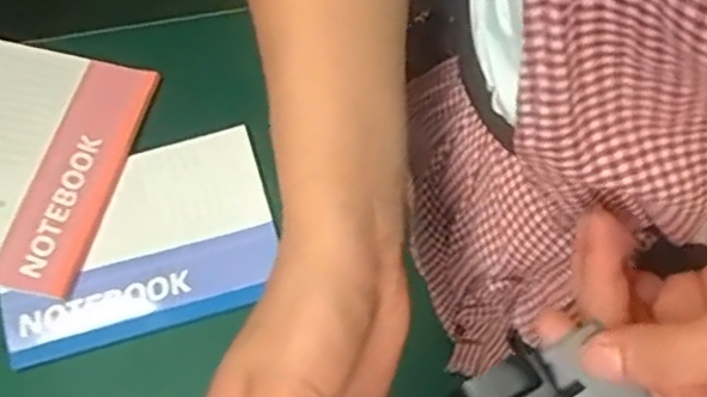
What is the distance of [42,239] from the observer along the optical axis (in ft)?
1.835

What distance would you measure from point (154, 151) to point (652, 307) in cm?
41.3

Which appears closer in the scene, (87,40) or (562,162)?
(562,162)

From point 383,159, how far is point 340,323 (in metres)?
0.076

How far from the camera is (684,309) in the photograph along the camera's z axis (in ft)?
0.921

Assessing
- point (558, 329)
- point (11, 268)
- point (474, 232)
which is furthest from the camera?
point (11, 268)

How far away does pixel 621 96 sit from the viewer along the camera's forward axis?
226mm

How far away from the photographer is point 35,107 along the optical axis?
609mm

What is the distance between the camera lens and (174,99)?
618 millimetres

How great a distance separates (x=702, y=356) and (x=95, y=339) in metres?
0.428

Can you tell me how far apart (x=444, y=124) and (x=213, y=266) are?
8.72 inches

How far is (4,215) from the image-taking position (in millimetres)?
570

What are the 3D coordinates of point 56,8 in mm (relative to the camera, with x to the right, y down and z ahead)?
(-588, -375, 1580)

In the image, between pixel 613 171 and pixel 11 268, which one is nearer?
pixel 613 171

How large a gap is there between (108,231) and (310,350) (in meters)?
0.340

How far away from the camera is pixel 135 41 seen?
639 millimetres

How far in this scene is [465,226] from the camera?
1.359ft

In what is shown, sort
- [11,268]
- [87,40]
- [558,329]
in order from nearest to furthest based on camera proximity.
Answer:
[558,329] → [11,268] → [87,40]

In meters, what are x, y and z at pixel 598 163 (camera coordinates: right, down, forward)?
(0.077, -0.011, 0.237)

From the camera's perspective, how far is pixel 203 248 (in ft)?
1.856

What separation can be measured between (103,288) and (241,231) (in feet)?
0.341

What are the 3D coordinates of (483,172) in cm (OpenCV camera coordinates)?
(6.8, -1.3, 39.6)

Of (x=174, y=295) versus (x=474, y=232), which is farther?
(x=174, y=295)
